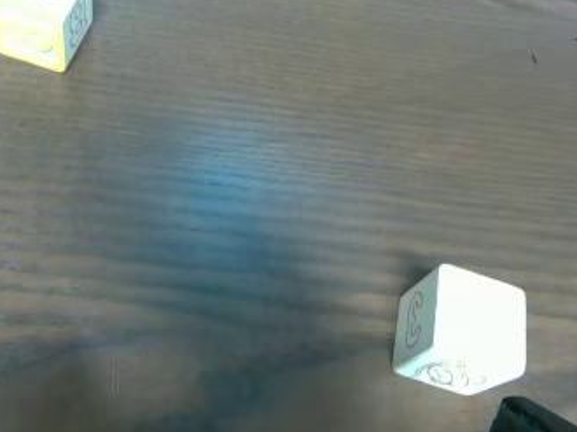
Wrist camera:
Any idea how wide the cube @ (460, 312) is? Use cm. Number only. 4.1
